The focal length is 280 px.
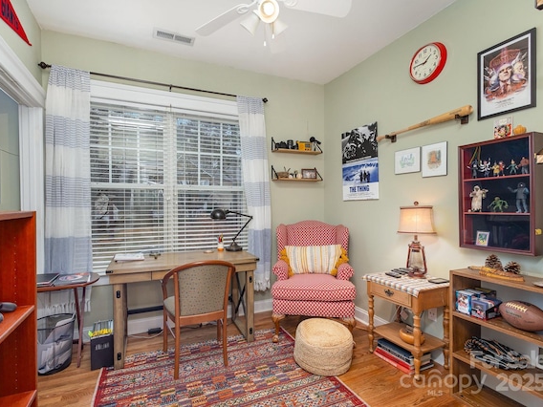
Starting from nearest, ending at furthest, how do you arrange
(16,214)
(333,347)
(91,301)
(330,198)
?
(16,214) → (333,347) → (91,301) → (330,198)

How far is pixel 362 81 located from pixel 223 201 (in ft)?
6.54

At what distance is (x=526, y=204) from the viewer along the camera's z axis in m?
1.71

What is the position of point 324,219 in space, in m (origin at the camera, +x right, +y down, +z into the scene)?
(0.68, 0.20, 3.61)

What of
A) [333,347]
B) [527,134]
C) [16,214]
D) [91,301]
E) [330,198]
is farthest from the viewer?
[330,198]

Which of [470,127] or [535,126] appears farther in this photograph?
[470,127]

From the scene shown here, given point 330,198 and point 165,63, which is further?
point 330,198

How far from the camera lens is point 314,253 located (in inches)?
116

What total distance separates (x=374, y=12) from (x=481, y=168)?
4.77ft

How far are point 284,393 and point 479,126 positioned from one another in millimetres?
2265

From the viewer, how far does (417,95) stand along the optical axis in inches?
95.9

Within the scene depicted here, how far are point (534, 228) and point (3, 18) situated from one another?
3428mm

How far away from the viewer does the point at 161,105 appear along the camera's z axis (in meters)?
2.79

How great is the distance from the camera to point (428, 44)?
7.60ft

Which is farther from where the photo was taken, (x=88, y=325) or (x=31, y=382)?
(x=88, y=325)

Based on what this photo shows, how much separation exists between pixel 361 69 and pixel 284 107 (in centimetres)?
93

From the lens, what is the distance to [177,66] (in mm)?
2874

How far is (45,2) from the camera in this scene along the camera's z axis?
80.8 inches

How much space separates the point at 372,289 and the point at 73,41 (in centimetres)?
345

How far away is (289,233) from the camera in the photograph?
310 cm

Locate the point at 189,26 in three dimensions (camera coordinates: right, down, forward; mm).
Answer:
(-709, -1531, 2375)

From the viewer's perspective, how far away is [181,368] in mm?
2107

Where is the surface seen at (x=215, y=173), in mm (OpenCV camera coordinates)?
(-632, -337, 3098)
